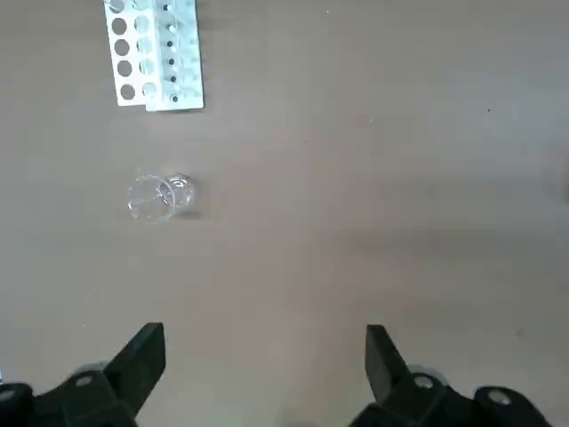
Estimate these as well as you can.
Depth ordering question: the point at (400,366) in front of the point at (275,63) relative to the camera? yes
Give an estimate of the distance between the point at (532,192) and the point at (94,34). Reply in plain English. They're about 78.4 centimetres apart.
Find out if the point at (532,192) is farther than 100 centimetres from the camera no
